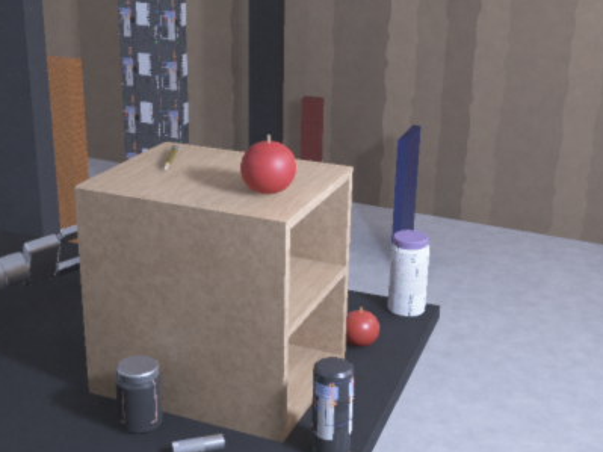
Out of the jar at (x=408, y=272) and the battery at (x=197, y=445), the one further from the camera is the jar.
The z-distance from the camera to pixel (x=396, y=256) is 5.2 feet.
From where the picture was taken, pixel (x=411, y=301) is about 5.3 feet away.
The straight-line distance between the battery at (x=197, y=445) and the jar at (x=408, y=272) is 1.8 feet.
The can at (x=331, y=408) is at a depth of 3.9 feet.
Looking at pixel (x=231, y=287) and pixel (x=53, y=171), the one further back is pixel (x=53, y=171).
